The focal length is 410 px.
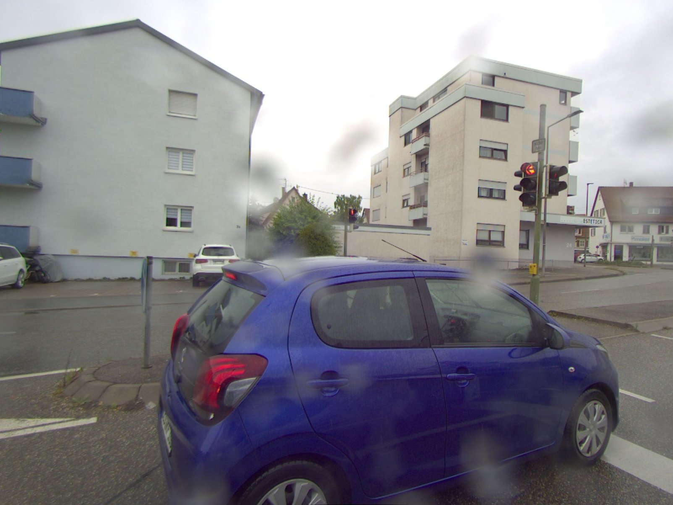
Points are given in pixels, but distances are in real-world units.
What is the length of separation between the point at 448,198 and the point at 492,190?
10.7 feet

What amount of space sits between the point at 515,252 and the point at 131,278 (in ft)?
82.3

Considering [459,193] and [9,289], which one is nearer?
[9,289]

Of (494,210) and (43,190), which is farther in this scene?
(494,210)

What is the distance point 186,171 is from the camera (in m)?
20.3

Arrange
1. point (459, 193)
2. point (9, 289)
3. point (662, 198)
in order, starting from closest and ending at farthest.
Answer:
point (9, 289) → point (459, 193) → point (662, 198)

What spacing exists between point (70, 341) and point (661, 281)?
2327cm

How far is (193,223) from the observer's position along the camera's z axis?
20.4 meters

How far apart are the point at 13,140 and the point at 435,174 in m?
25.5

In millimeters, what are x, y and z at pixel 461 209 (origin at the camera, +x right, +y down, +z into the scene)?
(8875, -2899, 28888)

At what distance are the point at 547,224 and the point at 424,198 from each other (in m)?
10.4

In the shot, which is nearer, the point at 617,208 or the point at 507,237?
the point at 507,237

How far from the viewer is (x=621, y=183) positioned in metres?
69.3

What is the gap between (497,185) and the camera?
97.7 ft

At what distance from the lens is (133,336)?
19403 mm

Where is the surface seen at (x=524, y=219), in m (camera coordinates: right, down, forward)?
(15.11, -2.58, 32.51)

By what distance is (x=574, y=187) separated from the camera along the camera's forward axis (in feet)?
111

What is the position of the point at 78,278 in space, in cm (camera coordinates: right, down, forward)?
(-1137, 111, 1900)

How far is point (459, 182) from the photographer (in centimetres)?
2890

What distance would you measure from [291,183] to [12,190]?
47171 millimetres

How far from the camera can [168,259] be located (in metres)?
20.3

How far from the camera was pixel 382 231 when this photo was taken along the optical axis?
20107 millimetres

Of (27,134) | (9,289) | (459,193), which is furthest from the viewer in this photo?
(459,193)
